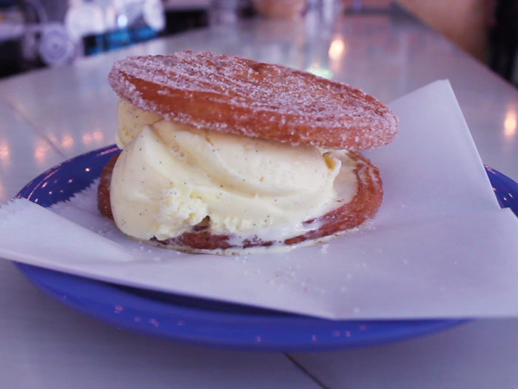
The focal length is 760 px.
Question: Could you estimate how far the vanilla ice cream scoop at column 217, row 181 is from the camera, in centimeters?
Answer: 27.0 cm

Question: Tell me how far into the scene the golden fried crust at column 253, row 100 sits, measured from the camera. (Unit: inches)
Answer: 10.2 in

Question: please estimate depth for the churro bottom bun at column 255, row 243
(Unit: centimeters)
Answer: 26.9 cm

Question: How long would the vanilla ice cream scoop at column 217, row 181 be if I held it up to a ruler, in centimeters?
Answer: 8.6 cm

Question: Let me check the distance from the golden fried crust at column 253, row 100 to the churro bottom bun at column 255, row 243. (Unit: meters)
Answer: 0.050 m

